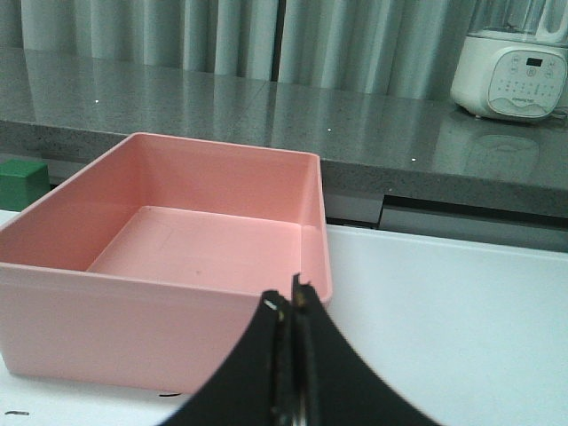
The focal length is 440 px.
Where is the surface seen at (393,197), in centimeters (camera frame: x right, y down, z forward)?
(15.6, -0.7, 60.7)

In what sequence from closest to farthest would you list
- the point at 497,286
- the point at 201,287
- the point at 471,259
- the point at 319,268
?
the point at 201,287 → the point at 319,268 → the point at 497,286 → the point at 471,259

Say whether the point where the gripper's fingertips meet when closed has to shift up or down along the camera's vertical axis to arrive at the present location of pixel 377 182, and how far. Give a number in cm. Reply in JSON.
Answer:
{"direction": "up", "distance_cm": 5.9}

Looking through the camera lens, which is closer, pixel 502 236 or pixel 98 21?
pixel 502 236

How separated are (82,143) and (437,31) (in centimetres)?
88.7

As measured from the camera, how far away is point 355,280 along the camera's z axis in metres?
0.49

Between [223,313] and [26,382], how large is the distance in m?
0.16

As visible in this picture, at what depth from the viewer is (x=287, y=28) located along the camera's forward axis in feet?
3.63

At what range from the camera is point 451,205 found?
609 millimetres

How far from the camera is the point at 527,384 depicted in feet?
1.23

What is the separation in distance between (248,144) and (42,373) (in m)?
0.37

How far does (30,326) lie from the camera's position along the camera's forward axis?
11.79 inches

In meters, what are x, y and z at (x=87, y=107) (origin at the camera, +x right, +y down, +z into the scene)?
(-0.295, -0.144, 0.669)

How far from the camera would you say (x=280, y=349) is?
8.4cm

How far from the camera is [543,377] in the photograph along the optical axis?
38.5 centimetres

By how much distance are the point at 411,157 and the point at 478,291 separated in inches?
8.57

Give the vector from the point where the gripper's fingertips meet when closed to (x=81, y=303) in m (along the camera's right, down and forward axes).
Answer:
(-0.134, 0.034, 0.171)

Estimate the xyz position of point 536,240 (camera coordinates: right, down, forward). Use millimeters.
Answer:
(356, 52, 616)

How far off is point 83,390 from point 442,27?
1.09 m

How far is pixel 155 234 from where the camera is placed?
1.735ft

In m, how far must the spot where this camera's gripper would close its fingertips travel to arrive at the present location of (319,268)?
0.23

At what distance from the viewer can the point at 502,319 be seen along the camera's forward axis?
457mm

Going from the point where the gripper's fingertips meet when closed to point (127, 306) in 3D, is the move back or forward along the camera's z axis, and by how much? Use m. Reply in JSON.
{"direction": "forward", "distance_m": 0.171}

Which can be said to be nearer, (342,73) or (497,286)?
(497,286)

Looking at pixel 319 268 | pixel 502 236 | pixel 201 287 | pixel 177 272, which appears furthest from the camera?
pixel 502 236

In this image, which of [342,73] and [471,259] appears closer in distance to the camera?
[471,259]

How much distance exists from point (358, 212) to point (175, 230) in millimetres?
253
